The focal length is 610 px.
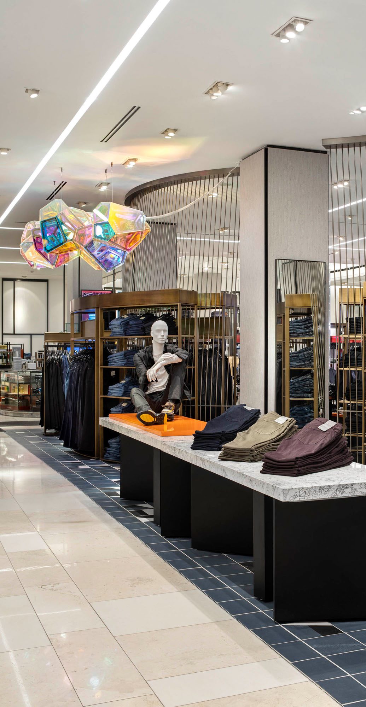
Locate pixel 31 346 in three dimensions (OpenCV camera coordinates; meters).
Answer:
(-5.44, -0.25, 21.94)

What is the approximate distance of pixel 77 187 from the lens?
359 inches

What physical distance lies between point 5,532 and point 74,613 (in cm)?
170

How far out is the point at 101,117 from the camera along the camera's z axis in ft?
20.7

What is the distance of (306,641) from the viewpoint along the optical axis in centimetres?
288

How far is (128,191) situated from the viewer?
946 centimetres

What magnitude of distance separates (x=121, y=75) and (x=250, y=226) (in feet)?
8.32

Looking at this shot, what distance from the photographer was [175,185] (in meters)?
8.80

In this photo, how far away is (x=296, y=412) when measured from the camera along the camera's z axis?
6930mm

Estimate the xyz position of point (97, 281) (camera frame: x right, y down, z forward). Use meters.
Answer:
(-1.74, -1.48, 12.51)

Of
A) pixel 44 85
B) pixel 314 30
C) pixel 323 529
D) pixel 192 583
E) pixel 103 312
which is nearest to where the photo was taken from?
pixel 323 529

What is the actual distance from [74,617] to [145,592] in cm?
49

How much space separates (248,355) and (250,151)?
244 cm

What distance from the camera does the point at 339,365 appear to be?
8562 mm

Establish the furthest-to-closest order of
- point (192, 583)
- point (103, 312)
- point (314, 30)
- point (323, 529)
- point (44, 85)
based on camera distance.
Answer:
point (103, 312), point (44, 85), point (314, 30), point (192, 583), point (323, 529)

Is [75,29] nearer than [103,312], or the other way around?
[75,29]

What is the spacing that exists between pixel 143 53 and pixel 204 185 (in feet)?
12.3

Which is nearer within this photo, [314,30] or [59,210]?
[314,30]

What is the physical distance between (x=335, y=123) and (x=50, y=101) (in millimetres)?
2894

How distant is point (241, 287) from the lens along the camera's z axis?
7.40 metres

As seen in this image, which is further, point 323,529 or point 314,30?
point 314,30

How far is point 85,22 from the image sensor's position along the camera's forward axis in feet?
14.7

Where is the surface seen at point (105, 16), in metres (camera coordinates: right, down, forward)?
(-0.56, -2.43, 4.41)
